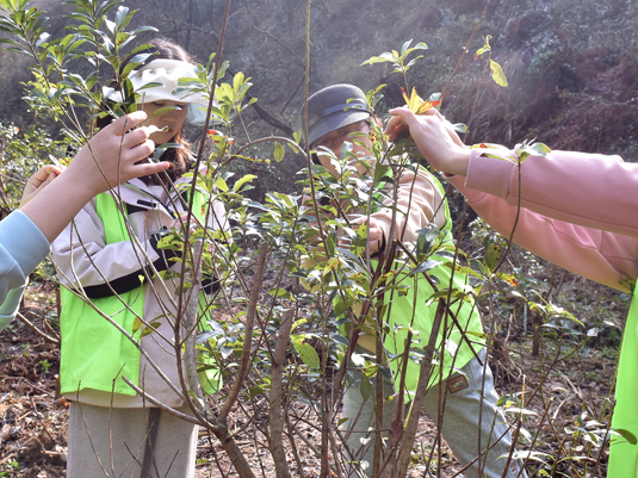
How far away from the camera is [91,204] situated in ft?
6.73

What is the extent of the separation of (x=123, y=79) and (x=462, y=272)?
73 centimetres

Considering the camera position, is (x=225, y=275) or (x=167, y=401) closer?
(x=225, y=275)

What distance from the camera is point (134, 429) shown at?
2.00m

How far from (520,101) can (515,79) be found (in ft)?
1.15

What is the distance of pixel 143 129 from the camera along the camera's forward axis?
111 cm

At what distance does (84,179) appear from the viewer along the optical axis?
44.4 inches

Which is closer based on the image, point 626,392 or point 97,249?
point 626,392

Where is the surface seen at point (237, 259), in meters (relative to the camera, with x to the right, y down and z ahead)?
(-0.18, 0.04, 1.45)

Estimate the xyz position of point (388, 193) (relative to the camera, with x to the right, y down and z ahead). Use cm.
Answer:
(14, -9, 138)

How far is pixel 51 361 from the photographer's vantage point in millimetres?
5097

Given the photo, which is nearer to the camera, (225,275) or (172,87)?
(225,275)

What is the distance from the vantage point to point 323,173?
1284 mm

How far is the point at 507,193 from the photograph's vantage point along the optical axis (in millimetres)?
1387

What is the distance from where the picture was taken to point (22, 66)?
1680cm

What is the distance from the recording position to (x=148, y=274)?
1.75 meters

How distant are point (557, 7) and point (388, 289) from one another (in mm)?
10262

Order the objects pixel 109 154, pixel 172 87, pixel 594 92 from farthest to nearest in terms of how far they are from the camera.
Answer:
pixel 594 92 → pixel 172 87 → pixel 109 154

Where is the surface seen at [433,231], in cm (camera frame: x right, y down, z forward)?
(21, -1, 127)

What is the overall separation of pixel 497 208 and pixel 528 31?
30.8 ft

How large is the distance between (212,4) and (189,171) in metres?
14.0

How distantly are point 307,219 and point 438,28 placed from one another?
35.5ft

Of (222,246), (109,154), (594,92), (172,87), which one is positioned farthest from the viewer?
(594,92)
